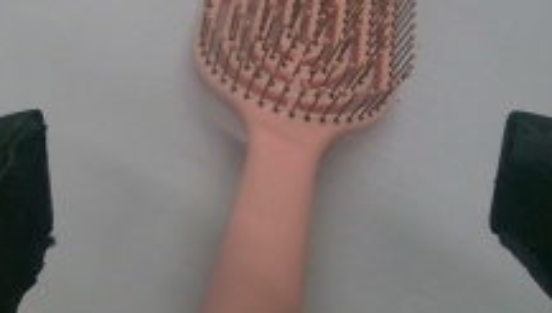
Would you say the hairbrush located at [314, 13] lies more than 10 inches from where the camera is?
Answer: no
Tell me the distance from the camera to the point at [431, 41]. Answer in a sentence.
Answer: Seen from the camera, the point at [431, 41] lies at a depth of 8.4 inches.
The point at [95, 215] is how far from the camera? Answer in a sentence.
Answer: The point at [95, 215] appears at a camera distance of 6.3 inches.
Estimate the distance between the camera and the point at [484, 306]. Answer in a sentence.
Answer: From where the picture was taken, the point at [484, 306] is about 6.9 inches away.
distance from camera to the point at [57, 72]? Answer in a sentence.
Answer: The point at [57, 72] appears at a camera distance of 6.9 inches.
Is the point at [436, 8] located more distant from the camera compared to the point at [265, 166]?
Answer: yes
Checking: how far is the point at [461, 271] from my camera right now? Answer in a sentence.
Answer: The distance between the lens and the point at [461, 271] is 7.0 inches.
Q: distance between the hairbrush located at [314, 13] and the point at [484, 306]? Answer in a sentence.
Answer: Measured in 3D, the distance from the hairbrush located at [314, 13] to the point at [484, 306] is 4.2 inches.
